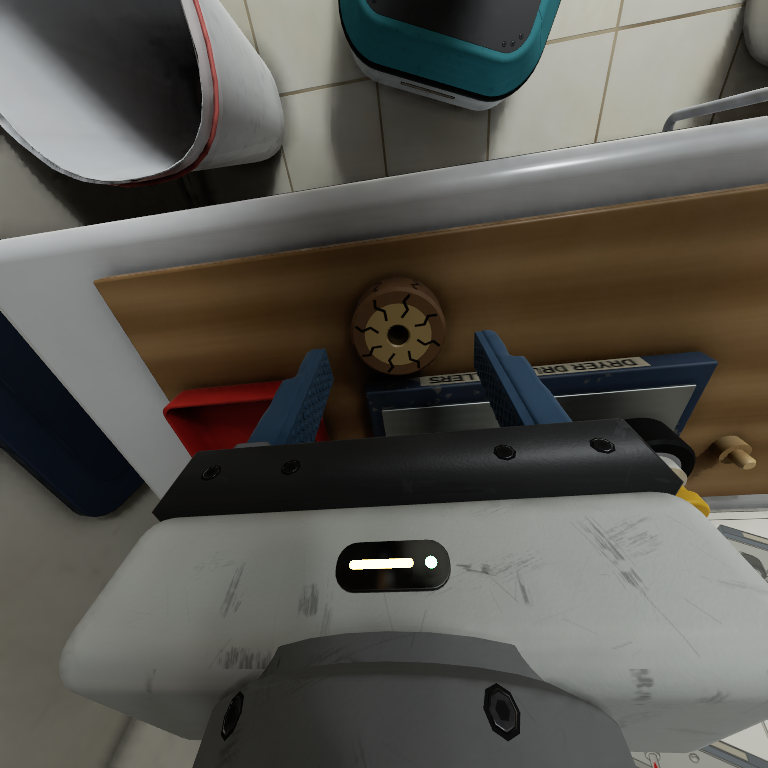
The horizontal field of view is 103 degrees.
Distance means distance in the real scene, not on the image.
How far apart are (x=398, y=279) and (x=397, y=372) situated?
0.057m

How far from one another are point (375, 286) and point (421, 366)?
0.057 m

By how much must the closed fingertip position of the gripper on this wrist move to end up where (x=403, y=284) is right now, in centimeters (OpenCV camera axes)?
(0.2, -4.2, 1.0)

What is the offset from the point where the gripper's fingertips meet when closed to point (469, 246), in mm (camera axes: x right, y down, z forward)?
(41, -65, 14)

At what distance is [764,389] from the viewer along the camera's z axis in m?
0.222

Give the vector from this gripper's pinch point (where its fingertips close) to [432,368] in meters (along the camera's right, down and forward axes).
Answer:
(0.027, 0.003, 0.059)

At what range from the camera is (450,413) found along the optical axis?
0.221 m

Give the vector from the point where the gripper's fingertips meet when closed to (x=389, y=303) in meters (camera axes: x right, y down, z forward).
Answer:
(-0.006, -0.031, 0.010)

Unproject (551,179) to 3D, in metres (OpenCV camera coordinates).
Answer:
(0.093, -0.114, 0.169)

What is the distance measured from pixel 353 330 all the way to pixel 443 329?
53 millimetres

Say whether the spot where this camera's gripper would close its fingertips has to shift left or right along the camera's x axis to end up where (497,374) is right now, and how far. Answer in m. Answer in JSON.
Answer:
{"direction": "right", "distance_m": 0.036}

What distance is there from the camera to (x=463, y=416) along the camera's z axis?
222mm

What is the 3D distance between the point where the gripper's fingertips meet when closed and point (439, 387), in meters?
0.060

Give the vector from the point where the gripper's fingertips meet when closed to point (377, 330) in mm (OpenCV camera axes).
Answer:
(-13, -17, 19)

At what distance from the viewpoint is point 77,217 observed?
2.021 ft

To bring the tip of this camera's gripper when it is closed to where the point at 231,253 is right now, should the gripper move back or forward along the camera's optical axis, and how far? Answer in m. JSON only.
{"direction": "forward", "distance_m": 0.034}

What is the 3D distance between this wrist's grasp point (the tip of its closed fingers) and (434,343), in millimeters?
33

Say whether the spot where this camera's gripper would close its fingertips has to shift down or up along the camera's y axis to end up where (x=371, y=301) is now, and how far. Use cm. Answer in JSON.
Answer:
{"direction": "up", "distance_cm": 3.2}

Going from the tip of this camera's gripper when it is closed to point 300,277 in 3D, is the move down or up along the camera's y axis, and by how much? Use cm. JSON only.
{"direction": "up", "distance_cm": 5.2}

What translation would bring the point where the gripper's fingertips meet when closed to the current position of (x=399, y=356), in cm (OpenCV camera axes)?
(0.1, -0.3, 2.8)
